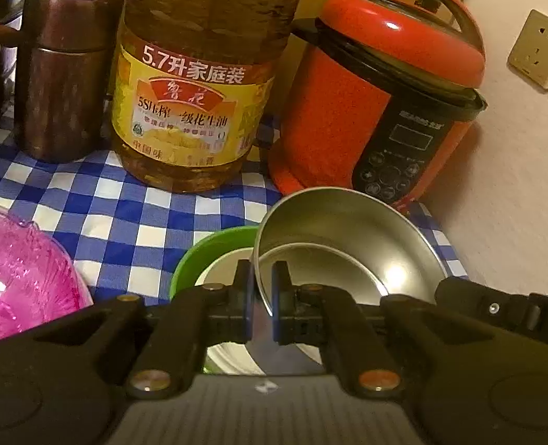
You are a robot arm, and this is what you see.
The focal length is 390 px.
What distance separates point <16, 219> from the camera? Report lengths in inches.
10.2 inches
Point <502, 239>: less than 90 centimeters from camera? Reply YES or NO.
YES
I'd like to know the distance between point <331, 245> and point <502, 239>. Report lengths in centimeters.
33.8 centimeters
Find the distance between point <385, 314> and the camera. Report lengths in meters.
0.097 meters
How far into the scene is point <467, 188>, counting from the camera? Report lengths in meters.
0.501 meters
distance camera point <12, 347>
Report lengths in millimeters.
63 millimeters
